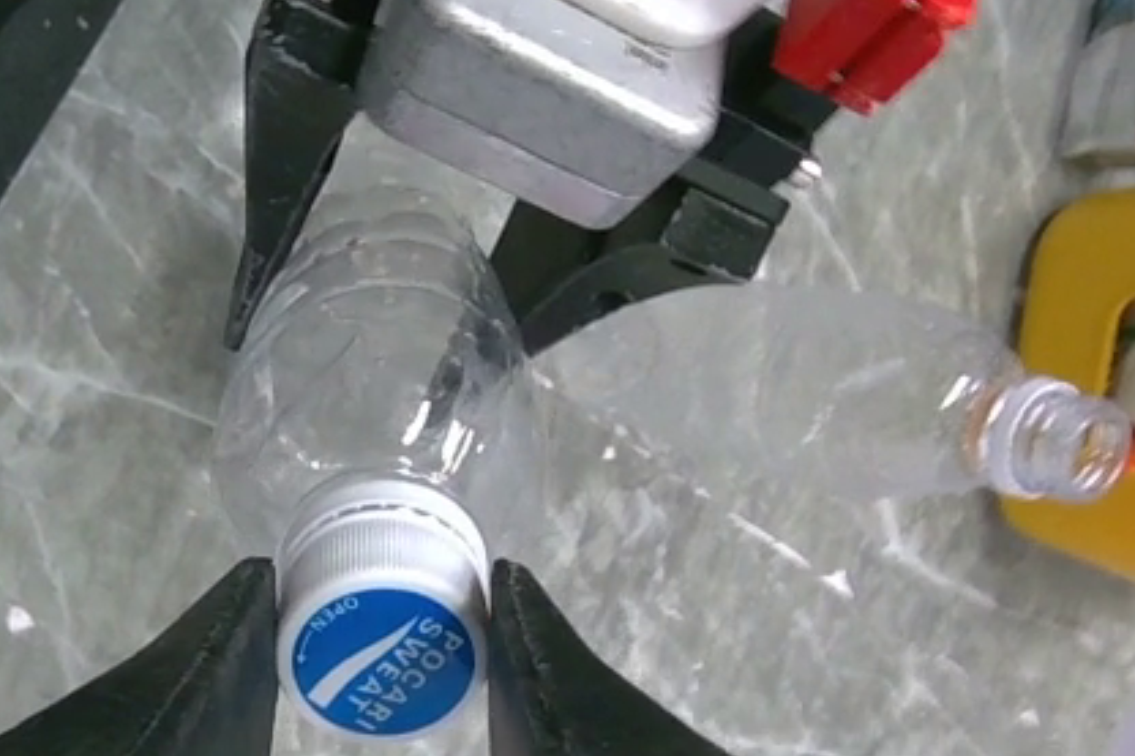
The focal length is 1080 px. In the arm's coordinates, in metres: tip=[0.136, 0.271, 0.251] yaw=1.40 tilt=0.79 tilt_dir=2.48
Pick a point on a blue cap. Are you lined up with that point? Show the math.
Blue cap: at (375, 645)
Where the gripper would land if lowered vertically: (380, 588)
Error right in the picture ≈ -0.005 m
Error up in the picture ≈ -0.004 m
Picture right, in the arm's axes = (cos(yaw), sin(yaw)) = (cos(1.40), sin(1.40)) = (0.170, 0.985)
Picture up, in the arm's axes = (-sin(yaw), cos(yaw)) = (-0.985, 0.170)
Move = error right × picture right + error up × picture up = -0.005 × (0.170, 0.985) + (-0.004) × (-0.985, 0.170) = (0.003, -0.006) m
Target = tip + move = (0.136, 0.271) + (0.003, -0.006) = (0.139, 0.265) m
Length of the move = √(0.003² + (-0.006)²) = 0.007 m
Lined up (within 0.02 m)? 0.007 < 0.02, so yes
